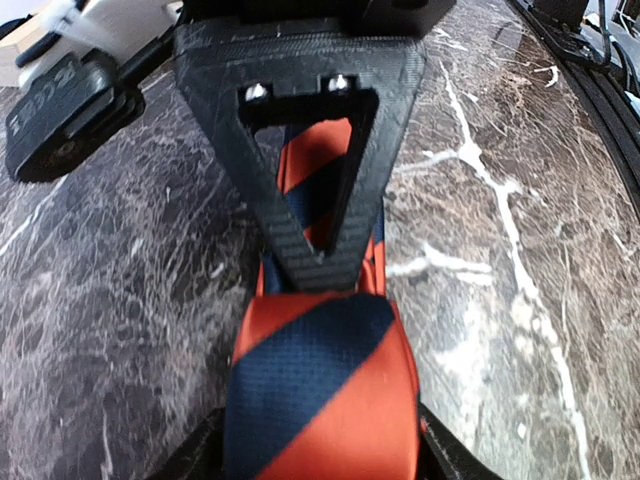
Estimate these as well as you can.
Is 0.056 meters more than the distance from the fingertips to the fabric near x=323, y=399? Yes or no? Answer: yes
